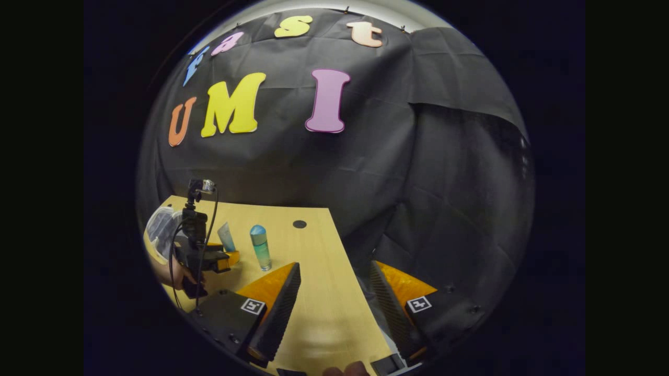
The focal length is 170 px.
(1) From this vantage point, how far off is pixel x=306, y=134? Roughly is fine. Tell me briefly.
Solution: The range from the camera to pixel x=306, y=134 is 71 cm.
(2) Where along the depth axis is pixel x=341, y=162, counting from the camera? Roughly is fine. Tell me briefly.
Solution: Pixel x=341, y=162 sits 80 cm from the camera.
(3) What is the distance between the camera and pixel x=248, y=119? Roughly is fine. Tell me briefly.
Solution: The camera sees pixel x=248, y=119 at a depth of 62 cm.
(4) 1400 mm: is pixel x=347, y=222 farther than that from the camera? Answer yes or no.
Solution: no
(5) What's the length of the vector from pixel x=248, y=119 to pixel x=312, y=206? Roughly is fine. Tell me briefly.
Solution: The direct distance between pixel x=248, y=119 and pixel x=312, y=206 works out to 59 cm.
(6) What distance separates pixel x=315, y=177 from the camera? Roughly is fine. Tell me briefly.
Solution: Pixel x=315, y=177 lies at roughly 81 cm from the camera.
